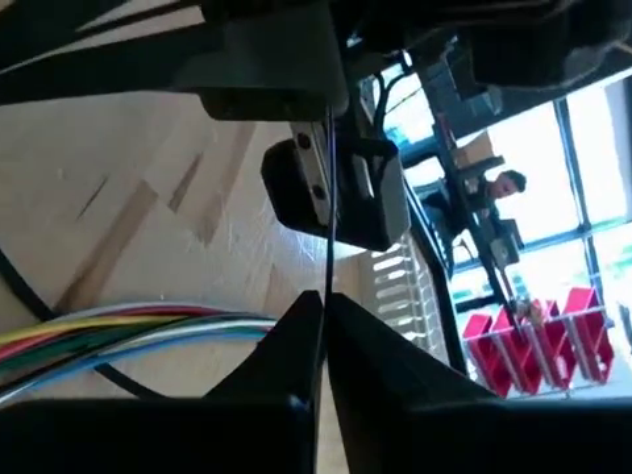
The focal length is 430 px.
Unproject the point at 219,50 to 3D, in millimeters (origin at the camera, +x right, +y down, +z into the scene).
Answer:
(-22, -43, 97)

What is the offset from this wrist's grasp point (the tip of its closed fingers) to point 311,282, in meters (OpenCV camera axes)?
(-0.006, 0.011, 0.169)

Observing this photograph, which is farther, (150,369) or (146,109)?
(146,109)

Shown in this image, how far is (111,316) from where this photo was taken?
12.8 cm

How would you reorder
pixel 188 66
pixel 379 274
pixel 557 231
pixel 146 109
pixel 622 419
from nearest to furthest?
pixel 622 419 < pixel 188 66 < pixel 146 109 < pixel 379 274 < pixel 557 231

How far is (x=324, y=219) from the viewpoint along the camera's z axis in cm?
17.0

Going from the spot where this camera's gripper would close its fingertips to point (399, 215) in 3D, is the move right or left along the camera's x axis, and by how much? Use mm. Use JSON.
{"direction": "right", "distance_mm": 27}

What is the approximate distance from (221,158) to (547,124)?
3295 mm

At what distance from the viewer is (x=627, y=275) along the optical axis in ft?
10.733

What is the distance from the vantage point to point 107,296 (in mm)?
133

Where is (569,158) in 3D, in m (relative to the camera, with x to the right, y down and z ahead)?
(1.739, -0.540, 3.048)

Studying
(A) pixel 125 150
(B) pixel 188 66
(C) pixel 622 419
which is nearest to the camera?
(C) pixel 622 419

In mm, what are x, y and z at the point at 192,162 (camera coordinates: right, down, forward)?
(-60, -36, 203)

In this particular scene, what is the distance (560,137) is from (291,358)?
3449 millimetres

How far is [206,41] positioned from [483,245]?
8.119 ft

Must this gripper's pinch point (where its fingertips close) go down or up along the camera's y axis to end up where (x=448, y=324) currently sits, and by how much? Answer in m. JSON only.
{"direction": "down", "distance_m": 0.107}

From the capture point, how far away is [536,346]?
2960 millimetres

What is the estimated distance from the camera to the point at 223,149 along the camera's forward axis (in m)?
0.234

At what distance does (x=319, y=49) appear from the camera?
10.9 cm

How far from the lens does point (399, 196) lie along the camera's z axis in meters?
0.158

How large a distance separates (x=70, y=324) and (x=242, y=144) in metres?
0.167

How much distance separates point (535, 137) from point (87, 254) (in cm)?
340.6

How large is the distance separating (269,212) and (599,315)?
348.3 cm

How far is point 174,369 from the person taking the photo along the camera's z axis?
148 mm

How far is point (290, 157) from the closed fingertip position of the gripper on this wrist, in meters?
0.078

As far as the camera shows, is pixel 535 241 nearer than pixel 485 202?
No

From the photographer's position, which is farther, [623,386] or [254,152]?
[623,386]
